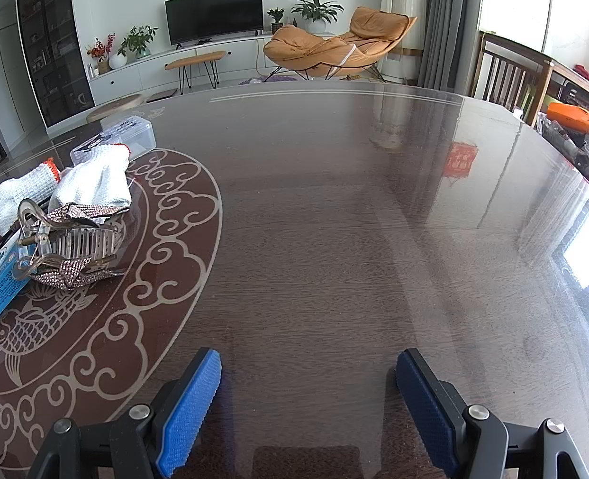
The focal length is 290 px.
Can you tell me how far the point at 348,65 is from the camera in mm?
1448

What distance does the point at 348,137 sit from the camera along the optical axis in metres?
0.269

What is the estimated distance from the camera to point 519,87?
128.7 centimetres

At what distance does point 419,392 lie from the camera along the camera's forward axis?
8.2cm

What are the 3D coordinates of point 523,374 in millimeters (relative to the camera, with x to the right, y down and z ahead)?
(118, 65, 102)

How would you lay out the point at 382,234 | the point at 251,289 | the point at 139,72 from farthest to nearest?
the point at 139,72 → the point at 382,234 → the point at 251,289

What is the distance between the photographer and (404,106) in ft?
1.138

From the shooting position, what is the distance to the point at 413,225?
0.590 ft

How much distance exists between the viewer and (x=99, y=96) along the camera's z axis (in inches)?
89.68

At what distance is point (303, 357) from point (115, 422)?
83 millimetres

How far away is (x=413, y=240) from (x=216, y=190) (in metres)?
0.143

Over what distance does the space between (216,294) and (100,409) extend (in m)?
0.087

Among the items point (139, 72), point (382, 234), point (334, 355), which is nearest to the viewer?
point (334, 355)

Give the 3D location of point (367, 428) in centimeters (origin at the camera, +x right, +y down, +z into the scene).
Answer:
(2.9, 7.5, 9.6)

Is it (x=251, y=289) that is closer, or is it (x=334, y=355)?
(x=334, y=355)

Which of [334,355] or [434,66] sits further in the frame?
[434,66]

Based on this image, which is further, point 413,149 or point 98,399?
point 413,149

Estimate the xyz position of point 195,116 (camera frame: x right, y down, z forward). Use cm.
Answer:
(-12.6, -16.0, 33.6)

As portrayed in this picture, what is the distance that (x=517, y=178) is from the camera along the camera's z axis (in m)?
0.233

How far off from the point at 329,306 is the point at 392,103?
328 millimetres

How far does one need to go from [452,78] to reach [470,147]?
7.441ft

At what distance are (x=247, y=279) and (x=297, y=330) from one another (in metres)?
0.041

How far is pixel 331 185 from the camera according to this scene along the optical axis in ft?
0.692
